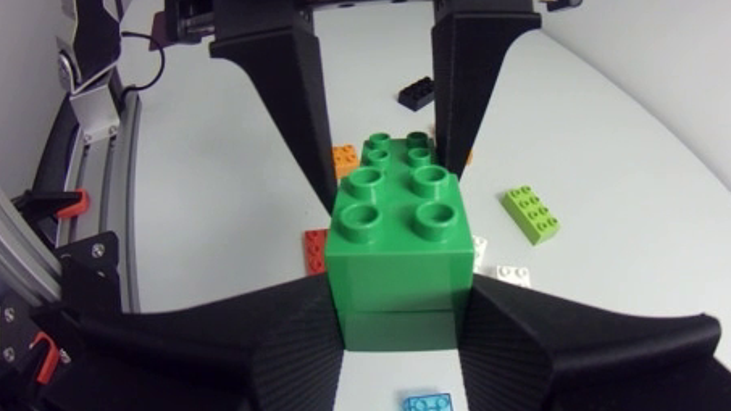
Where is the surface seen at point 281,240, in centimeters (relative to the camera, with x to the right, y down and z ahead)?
(-7.9, 3.4, 33.8)

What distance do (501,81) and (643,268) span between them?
0.38 meters

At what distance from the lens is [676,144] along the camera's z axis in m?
0.50

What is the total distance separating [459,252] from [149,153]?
1.456 feet

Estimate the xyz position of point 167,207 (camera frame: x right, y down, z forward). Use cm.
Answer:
(-21.3, 0.5, 35.3)

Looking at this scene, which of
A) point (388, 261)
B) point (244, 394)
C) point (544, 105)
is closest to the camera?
point (244, 394)

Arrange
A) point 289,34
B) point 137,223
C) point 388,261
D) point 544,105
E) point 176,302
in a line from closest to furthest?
point 388,261 → point 289,34 → point 176,302 → point 137,223 → point 544,105

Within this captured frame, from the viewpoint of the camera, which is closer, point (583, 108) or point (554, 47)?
point (583, 108)

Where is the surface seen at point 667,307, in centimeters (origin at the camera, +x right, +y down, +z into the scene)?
(32.6, 12.2, 29.3)

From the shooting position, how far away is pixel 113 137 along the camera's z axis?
36.5cm

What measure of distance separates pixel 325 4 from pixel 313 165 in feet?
0.19

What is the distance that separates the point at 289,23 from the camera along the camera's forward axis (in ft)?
0.34

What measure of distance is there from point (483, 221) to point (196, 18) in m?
0.32

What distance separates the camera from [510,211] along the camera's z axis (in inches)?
14.56

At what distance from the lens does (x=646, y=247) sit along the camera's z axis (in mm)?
347

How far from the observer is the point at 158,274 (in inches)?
11.86

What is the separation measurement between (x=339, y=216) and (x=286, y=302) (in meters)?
0.02

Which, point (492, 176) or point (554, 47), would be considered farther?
point (554, 47)

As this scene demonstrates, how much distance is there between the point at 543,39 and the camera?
724 millimetres

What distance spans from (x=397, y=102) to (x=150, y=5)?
31.38 inches

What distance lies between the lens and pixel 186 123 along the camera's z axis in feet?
1.45

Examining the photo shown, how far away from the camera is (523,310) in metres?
0.06

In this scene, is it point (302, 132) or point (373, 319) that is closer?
point (373, 319)
